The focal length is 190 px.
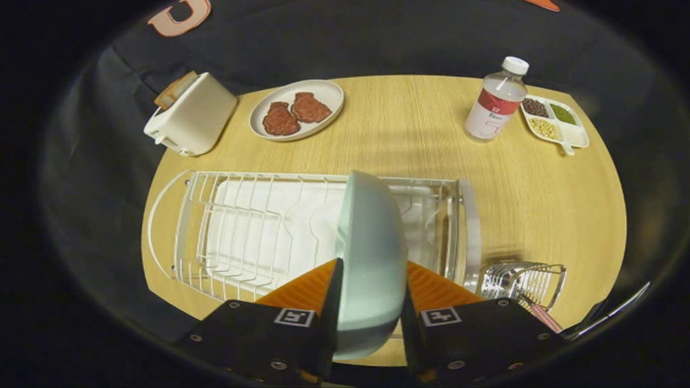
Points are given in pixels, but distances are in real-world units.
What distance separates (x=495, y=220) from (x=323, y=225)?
250 mm

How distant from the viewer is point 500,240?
0.205 meters

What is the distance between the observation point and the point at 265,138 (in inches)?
12.22

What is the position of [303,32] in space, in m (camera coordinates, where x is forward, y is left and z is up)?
(0.302, 0.097, 0.344)

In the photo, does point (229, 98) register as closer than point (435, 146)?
No

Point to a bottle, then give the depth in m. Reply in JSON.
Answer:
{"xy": [496, 100], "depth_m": 0.170}

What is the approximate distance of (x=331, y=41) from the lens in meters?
0.324

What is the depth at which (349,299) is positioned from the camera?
89mm

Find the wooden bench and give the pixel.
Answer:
(529, 198)

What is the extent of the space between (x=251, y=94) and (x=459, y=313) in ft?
1.705

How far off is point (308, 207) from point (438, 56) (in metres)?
0.417

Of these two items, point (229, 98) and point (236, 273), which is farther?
point (229, 98)

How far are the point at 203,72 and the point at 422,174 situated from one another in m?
0.646

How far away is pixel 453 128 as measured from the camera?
269 millimetres

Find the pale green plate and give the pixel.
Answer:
[371, 253]

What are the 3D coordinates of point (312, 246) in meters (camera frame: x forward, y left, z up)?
(0.258, 0.045, -0.073)

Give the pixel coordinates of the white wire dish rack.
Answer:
(247, 232)

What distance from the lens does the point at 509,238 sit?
0.663ft

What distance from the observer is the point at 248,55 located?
35.4 cm

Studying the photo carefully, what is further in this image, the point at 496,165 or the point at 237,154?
the point at 237,154

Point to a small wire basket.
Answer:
(526,282)

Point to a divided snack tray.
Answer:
(555,122)

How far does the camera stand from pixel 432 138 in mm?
272
